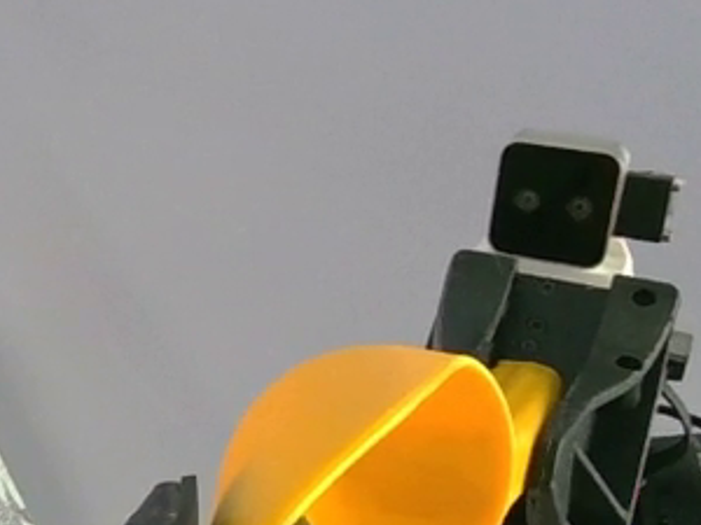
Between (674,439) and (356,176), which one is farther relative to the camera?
(356,176)

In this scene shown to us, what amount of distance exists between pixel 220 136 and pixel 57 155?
0.15 m

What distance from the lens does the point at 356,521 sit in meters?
0.17

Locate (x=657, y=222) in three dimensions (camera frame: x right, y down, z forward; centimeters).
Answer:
(10.6, -1.3, 36.9)

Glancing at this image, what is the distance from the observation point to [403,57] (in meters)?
0.80

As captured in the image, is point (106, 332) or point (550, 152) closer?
point (550, 152)

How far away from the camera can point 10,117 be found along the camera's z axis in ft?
2.81

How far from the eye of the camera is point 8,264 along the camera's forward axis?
0.87 meters

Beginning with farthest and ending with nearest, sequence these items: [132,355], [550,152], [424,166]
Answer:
[132,355] → [424,166] → [550,152]

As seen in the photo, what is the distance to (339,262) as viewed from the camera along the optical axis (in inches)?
32.30

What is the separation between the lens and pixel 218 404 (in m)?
0.85

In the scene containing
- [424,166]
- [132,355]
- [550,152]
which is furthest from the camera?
[132,355]

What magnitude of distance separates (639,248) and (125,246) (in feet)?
1.35

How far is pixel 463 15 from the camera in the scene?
2.583 feet

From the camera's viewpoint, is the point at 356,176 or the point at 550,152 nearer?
the point at 550,152

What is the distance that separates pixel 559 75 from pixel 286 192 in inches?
8.80

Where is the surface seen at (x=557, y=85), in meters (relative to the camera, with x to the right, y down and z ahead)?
(0.149, -0.128, 0.781)

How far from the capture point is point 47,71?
84.6 cm

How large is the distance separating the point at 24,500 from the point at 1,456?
0.04 meters

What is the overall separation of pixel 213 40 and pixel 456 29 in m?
0.19

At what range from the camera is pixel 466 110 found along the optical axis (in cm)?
79.4

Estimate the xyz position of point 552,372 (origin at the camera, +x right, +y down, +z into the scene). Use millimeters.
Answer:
(61, 34, 317)

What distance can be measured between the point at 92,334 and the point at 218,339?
0.12 m
